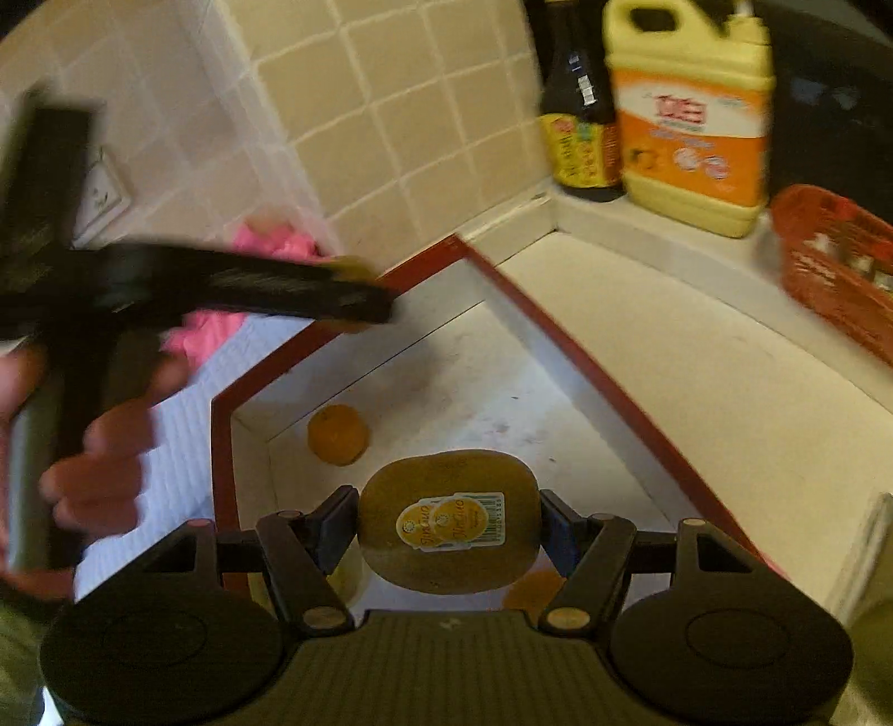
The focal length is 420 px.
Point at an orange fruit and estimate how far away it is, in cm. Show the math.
Position in the image: (338, 434)
Edge pixels: (317, 411), (358, 459)
Size in the image = sqrt((358 - 317)**2 + (459 - 411)**2) = 63 px
Real size ~ 4.4 cm
Distance = focal length * real size / size in the image = 420 * 4.4 / 63 = 29.3 cm
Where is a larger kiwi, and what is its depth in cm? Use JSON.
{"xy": [449, 522], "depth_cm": 11.3}
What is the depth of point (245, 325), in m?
0.44
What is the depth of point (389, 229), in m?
0.36
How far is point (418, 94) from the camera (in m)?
0.29
